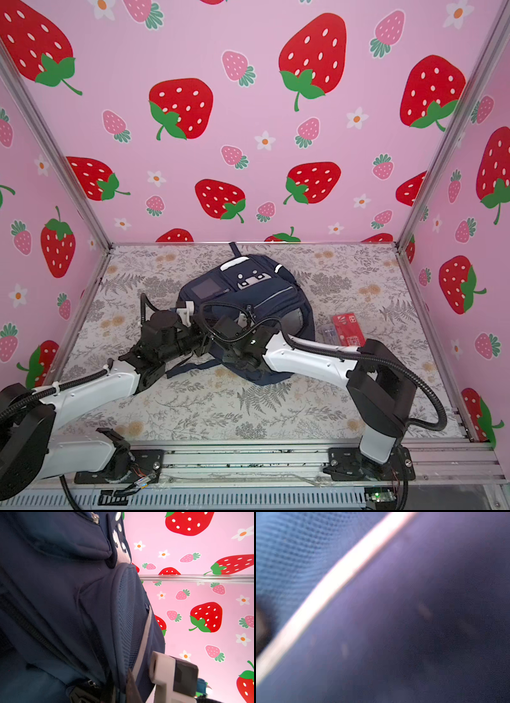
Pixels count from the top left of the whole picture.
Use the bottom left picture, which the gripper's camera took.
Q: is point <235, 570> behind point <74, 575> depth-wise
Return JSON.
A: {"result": true}
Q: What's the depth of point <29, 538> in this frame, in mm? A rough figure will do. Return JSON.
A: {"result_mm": 70}
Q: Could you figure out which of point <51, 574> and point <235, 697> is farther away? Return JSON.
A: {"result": "point <235, 697>"}
